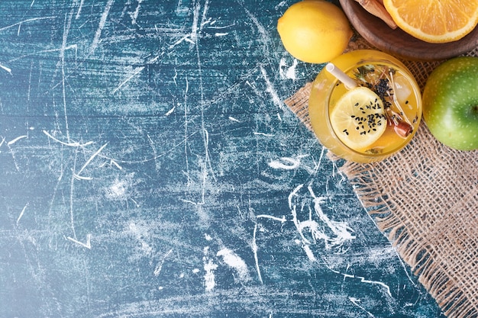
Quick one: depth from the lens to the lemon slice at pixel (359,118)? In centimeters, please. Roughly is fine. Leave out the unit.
56
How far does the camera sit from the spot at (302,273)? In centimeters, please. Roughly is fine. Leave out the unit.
65
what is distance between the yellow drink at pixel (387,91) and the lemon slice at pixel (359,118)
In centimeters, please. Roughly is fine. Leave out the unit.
3
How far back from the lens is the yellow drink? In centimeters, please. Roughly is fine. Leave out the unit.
56
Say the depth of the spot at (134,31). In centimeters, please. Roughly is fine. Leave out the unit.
65
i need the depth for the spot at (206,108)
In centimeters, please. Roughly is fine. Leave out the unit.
65
